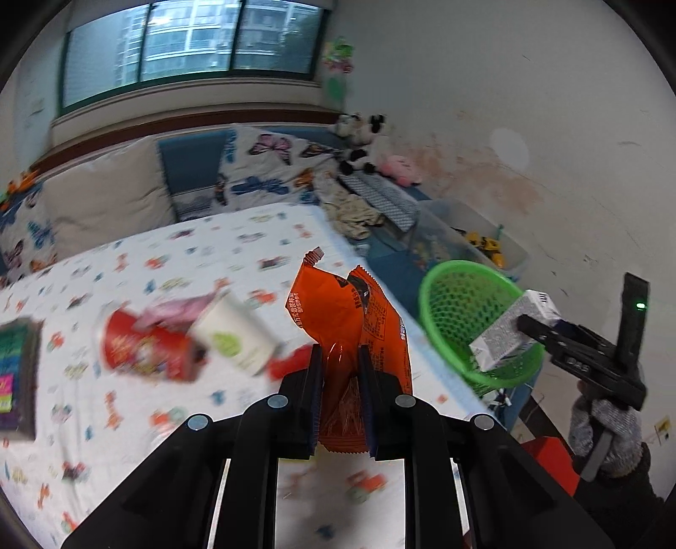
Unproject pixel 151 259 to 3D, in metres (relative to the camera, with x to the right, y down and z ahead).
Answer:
(-0.338, -0.051, 0.384)

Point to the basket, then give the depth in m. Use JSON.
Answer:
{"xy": [465, 303], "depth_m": 0.539}

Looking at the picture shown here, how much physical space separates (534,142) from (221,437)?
114.8cm

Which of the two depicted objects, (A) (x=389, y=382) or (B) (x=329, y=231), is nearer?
(A) (x=389, y=382)

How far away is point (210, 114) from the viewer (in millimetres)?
1060

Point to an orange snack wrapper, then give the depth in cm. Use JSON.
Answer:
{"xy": [349, 312], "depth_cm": 12.0}

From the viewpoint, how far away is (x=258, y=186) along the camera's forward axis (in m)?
1.055

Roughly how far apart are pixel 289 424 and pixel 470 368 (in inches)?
12.99

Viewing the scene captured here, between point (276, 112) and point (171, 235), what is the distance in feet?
4.059

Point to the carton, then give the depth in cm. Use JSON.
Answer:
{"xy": [513, 334], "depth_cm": 23.0}

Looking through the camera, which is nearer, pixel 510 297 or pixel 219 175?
pixel 510 297

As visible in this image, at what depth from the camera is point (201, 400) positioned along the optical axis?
9.73 inches

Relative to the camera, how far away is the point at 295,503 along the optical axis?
0.622ft

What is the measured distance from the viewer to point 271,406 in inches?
2.87

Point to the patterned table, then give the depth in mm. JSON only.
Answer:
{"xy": [169, 261], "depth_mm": 390}

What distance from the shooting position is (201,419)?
6.3 centimetres

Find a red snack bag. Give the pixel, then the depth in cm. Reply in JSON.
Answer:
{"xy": [144, 346], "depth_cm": 21.1}

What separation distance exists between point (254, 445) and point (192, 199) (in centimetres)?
125.4

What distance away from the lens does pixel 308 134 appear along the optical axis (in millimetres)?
1197

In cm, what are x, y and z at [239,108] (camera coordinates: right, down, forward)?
(-57.2, -104.8, 118.1)

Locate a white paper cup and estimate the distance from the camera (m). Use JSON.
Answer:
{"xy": [237, 338], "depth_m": 0.248}

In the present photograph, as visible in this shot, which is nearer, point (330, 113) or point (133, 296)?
point (133, 296)

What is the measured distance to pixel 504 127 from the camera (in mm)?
735
